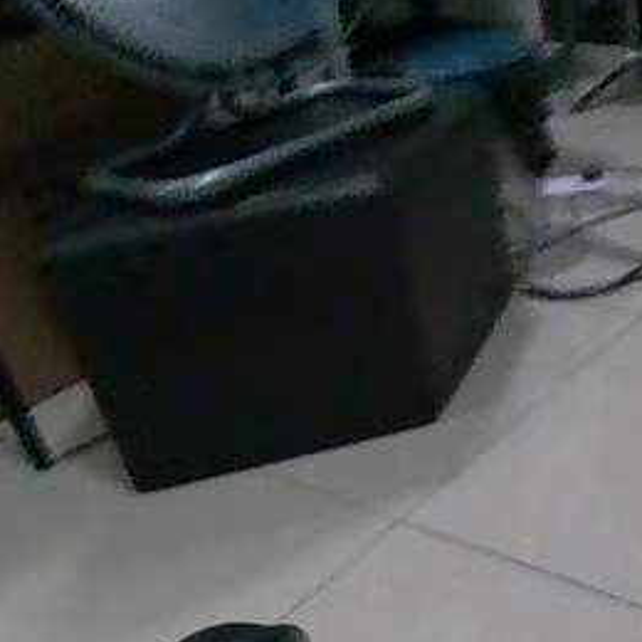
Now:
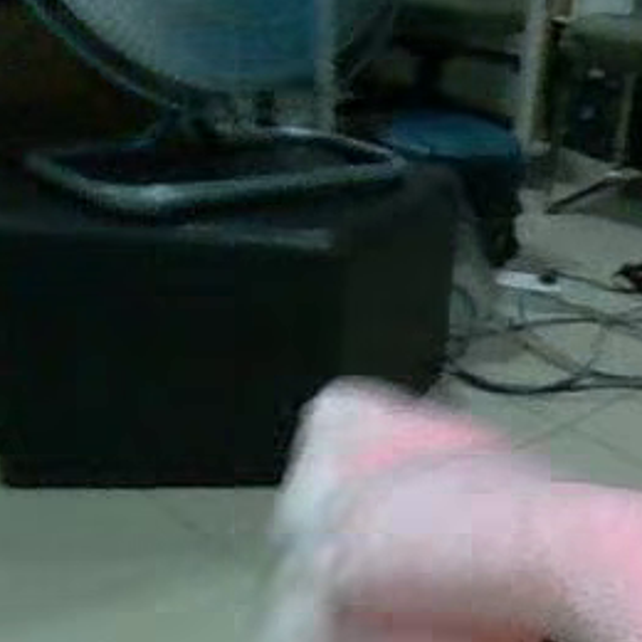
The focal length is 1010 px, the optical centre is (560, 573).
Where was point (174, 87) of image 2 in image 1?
[195, 72]
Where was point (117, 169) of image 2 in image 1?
[167, 165]
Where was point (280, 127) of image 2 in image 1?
[302, 87]
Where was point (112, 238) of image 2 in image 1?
[180, 231]
